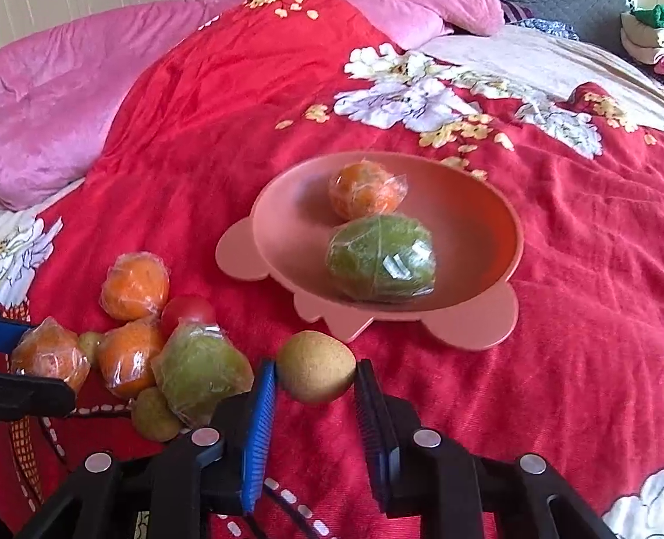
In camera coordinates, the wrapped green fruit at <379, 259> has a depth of 15.7 cm.
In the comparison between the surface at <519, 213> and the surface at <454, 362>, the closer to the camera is the surface at <454, 362>.
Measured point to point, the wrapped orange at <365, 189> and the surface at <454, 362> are 11.2 cm apart.
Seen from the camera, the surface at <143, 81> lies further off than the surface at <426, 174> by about 10.5 cm.
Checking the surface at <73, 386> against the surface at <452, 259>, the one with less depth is the surface at <73, 386>.
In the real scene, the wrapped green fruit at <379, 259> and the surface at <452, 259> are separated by 5.7 cm, point to point.
